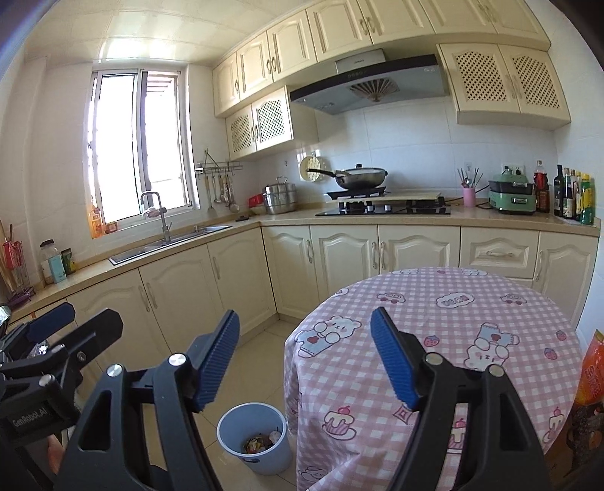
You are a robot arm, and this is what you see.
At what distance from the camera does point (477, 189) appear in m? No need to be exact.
1.2
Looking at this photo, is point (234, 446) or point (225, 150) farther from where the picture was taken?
point (225, 150)
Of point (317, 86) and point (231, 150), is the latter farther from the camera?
yes
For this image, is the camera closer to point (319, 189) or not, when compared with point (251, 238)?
no
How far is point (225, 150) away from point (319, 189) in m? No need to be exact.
0.9
